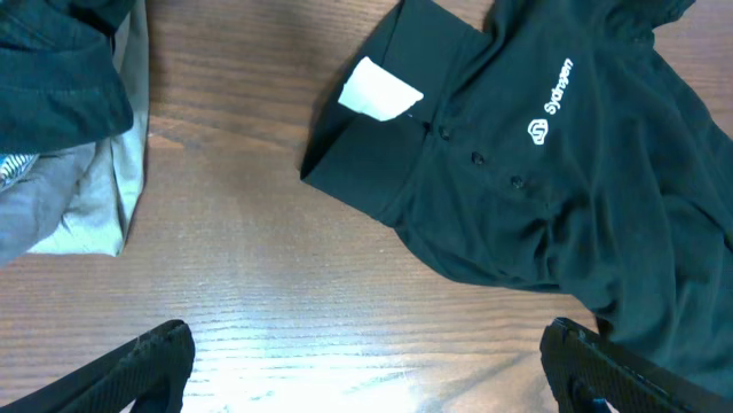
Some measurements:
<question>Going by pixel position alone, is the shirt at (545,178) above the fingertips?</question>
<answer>Yes.</answer>
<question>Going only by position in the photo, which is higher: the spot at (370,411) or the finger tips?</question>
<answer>In the photo, the finger tips appear higher than the spot at (370,411).</answer>
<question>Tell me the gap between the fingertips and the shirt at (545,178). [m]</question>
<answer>Roughly 0.306 m.</answer>
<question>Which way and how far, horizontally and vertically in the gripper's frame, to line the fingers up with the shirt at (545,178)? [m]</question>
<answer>You'd move 0.165 m right and 0.056 m down.</answer>
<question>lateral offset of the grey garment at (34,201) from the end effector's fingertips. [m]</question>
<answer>I'd say 0.180 m left.</answer>
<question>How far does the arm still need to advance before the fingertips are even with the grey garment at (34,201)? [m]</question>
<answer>0.109 m in the pointing direction.</answer>
